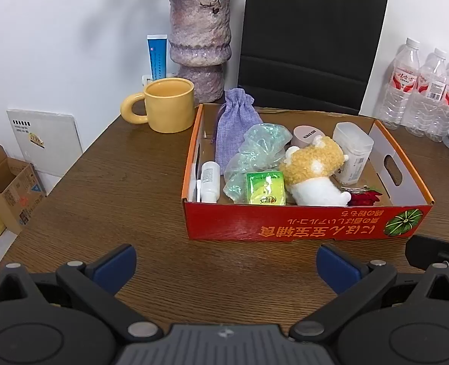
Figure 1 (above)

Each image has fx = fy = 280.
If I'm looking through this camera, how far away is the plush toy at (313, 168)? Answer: Approx. 35.4 cm
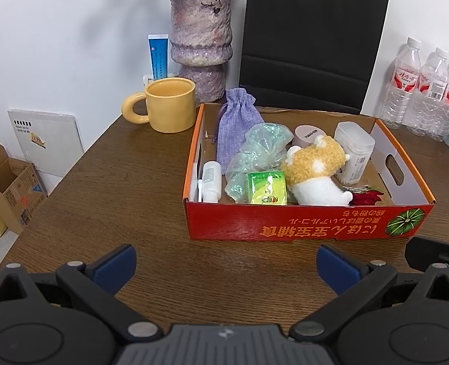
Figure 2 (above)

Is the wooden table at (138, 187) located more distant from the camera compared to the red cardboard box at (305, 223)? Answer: Yes
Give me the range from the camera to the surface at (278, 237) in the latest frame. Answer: Approx. 34.3 cm
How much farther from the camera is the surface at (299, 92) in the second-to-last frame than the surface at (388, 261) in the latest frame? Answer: 20.1 cm
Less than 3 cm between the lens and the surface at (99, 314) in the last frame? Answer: No
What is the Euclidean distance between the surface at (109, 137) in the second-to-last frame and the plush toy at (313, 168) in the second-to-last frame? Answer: Approx. 37.6 cm
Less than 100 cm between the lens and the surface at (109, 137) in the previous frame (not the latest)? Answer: Yes
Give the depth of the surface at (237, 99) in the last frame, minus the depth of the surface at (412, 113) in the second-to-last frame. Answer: -12.5 cm
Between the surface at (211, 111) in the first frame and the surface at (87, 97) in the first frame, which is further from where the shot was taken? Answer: The surface at (87, 97) in the first frame
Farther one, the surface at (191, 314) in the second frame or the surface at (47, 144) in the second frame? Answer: The surface at (47, 144) in the second frame
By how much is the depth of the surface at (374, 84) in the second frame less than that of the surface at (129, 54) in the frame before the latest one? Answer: 10.3 cm
